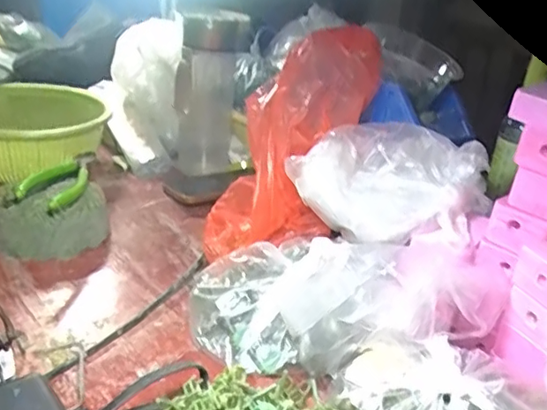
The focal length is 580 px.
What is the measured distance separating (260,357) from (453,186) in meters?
0.198

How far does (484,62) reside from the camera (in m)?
1.551

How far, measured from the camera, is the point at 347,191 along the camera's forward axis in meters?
0.450

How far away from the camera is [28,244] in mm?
520

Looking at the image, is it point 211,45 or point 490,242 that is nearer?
point 490,242

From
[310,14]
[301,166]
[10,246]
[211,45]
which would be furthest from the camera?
[310,14]

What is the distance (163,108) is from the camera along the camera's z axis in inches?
30.98

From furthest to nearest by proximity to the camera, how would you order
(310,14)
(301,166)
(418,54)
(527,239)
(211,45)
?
(310,14) → (211,45) → (418,54) → (301,166) → (527,239)

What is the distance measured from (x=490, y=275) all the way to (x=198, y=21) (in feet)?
1.546

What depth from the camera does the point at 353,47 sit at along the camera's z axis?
550 millimetres

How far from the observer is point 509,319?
0.407 meters

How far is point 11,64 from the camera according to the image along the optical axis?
936 millimetres

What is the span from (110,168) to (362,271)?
504mm

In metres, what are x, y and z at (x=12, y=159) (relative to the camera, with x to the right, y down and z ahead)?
(-0.294, -0.051, 0.657)

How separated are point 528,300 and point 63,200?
15.72 inches

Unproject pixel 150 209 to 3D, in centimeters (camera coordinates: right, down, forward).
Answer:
(-14.2, 0.6, 67.0)

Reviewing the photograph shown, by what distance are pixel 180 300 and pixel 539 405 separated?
0.920 feet

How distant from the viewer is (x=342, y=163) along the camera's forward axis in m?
0.475

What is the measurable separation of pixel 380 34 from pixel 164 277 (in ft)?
1.162

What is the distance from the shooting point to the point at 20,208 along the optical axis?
0.518 m

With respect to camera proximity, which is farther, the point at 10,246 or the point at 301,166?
the point at 10,246

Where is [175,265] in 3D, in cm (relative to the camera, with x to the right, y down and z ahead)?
(-9.4, 5.8, 55.8)

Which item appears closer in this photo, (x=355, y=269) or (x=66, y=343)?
(x=355, y=269)
